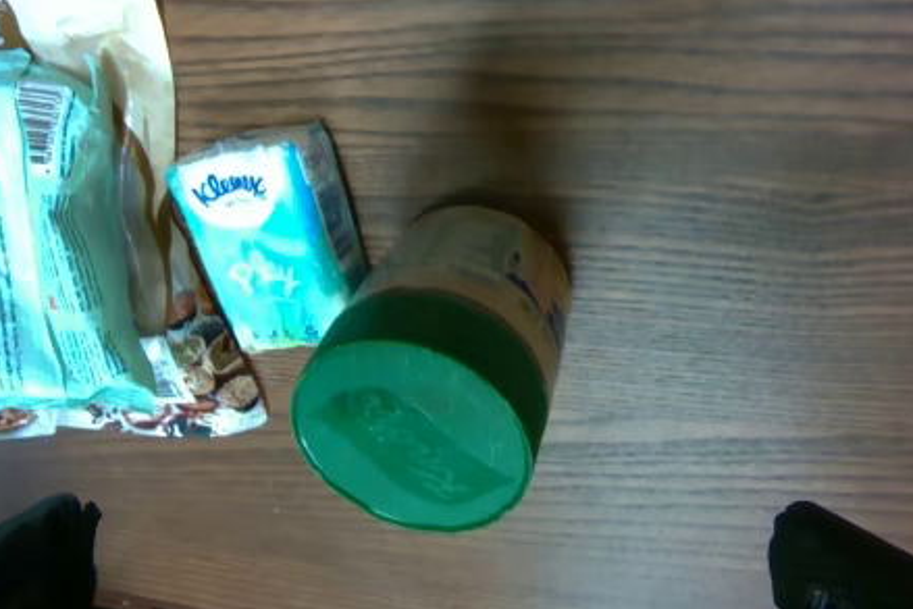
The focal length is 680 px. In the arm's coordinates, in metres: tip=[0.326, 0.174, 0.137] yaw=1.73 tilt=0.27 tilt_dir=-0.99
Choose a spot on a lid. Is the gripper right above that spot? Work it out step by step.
Lid: at (421, 395)
Going straight down, the gripper lands at: (561, 171)
Offset right in the picture: about -0.023 m
Offset up in the picture: about -0.029 m
Picture right, in the arm's axes = (cos(yaw), sin(yaw)) = (cos(1.73), sin(1.73)) = (-0.159, 0.987)
Picture up, in the arm's axes = (-sin(yaw), cos(yaw)) = (-0.987, -0.159)
Move = offset right * picture right + offset up * picture up = -0.023 * (-0.159, 0.987) + (-0.029) * (-0.987, -0.159) = (0.032, -0.018) m
Goal = tip + move = (0.326, 0.174) + (0.032, -0.018) = (0.358, 0.156) m
Distance to move = sqrt(0.032^2 + (-0.018)^2) = 0.037 m
Lined up (within 0.02 m)? 0.037 >= 0.02, so no
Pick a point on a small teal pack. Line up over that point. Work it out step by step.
Small teal pack: at (258, 188)
Going straight down, the gripper lands at: (561, 171)
Offset right in the picture: about -0.093 m
Offset up in the picture: about -0.005 m
Picture right, in the arm's axes = (cos(yaw), sin(yaw)) = (cos(1.73), sin(1.73)) = (-0.159, 0.987)
Picture up, in the arm's axes = (-sin(yaw), cos(yaw)) = (-0.987, -0.159)
Move = offset right * picture right + offset up * picture up = -0.093 * (-0.159, 0.987) + (-0.005) * (-0.987, -0.159) = (0.020, -0.091) m
Goal = tip + move = (0.326, 0.174) + (0.020, -0.091) = (0.346, 0.083) m
Distance to move = sqrt(0.020^2 + (-0.091)^2) = 0.093 m
Lined up before moving (within 0.02 m)? 0.093 >= 0.02, so no
